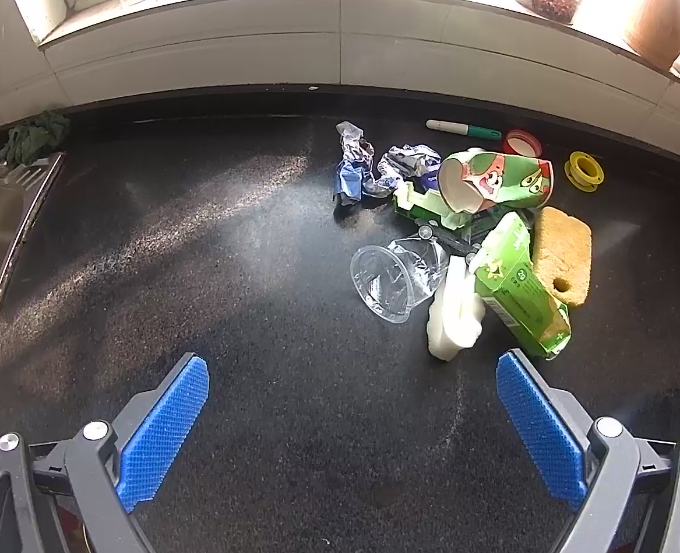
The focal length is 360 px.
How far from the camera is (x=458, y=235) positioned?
318mm

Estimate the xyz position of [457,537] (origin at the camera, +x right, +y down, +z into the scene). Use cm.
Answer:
(9.6, 22.2, 23.1)

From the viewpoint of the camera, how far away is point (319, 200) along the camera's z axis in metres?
0.37

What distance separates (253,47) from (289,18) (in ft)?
0.20

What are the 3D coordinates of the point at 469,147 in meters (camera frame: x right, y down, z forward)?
(0.162, -0.159, 0.405)

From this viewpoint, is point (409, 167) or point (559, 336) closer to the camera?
point (559, 336)

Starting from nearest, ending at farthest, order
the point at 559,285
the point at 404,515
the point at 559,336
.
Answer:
the point at 404,515 < the point at 559,336 < the point at 559,285

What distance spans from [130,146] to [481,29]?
47.4 cm

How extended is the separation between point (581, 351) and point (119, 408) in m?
0.45

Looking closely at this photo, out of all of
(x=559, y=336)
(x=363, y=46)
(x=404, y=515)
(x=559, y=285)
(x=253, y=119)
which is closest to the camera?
(x=404, y=515)

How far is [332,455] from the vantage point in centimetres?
26.7

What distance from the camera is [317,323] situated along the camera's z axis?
314mm

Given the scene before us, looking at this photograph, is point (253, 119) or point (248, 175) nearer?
point (248, 175)

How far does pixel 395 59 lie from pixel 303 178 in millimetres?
177

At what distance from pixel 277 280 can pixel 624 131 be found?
52.1cm

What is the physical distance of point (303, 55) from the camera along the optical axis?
0.36m

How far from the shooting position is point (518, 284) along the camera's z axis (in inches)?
9.90

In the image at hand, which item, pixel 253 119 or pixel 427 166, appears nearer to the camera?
pixel 427 166

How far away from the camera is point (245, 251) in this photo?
13.58 inches

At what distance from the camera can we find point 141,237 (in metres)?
0.35

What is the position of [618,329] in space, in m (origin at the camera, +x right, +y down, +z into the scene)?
(0.302, 0.064, 0.301)

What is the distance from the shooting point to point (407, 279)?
0.33m

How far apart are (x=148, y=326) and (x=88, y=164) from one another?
0.966ft
